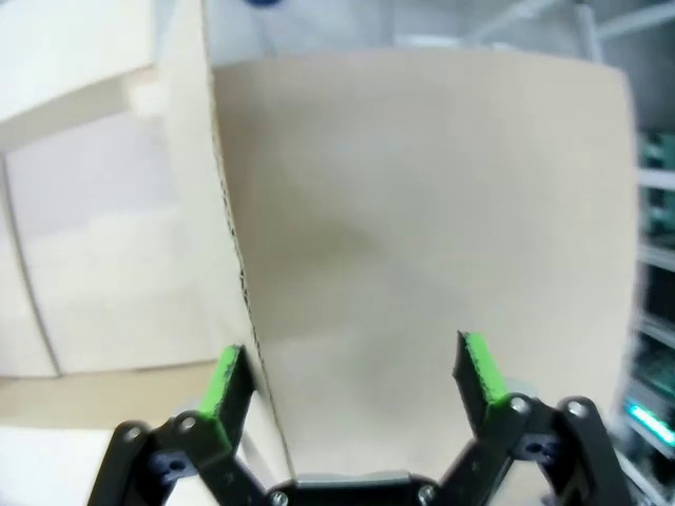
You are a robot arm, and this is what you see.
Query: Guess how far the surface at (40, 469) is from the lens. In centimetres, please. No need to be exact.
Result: 25 centimetres
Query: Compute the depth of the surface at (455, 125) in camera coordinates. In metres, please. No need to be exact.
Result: 0.33 metres
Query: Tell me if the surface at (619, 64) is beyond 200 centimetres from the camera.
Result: no
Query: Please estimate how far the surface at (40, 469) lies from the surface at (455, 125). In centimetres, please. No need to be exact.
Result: 52 centimetres
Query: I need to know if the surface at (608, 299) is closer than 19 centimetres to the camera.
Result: no
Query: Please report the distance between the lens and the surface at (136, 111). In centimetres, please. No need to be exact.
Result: 19 centimetres
